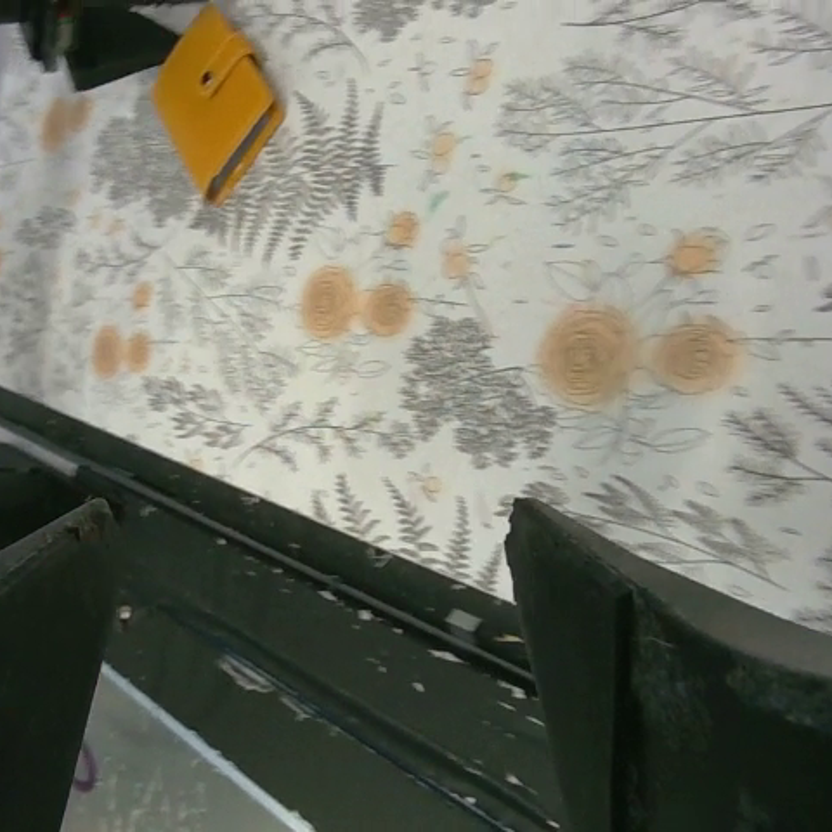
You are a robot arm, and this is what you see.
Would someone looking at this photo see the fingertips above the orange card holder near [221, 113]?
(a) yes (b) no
b
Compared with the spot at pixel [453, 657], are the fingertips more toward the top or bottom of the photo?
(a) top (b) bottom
a
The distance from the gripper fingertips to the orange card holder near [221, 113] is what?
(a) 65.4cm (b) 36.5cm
b
